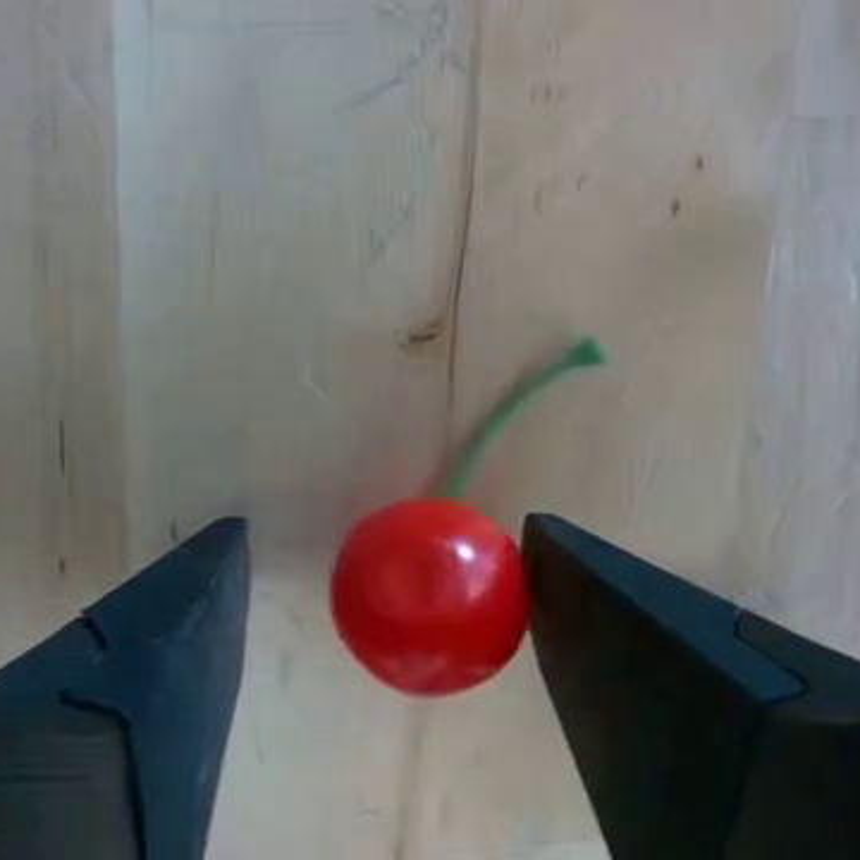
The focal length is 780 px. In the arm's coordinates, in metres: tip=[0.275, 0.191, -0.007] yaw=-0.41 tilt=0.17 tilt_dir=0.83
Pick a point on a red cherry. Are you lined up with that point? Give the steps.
Red cherry: pixel (428, 593)
Going straight down, the gripper lands at: (403, 560)
Gap right in the picture ~ 0.000 m
Gap up in the picture ~ 0.002 m
Picture right, in the arm's axes = (cos(yaw), sin(yaw)) = (cos(-0.41), sin(-0.41)) = (0.917, -0.399)
Picture up, in the arm's axes = (-sin(yaw), cos(yaw)) = (0.399, 0.917)
Move = gap right * picture right + gap up * picture up = 0.000 * (0.917, -0.399) + 0.002 * (0.399, 0.917) = (0.001, 0.002) m
Goal = tip + move = (0.275, 0.191) + (0.001, 0.002) = (0.276, 0.193) m
Length of the move = sqrt(0.001**2 + 0.002**2) = 0.002 m
Lined up (within 0.02 m)? 0.002 < 0.02, so yes
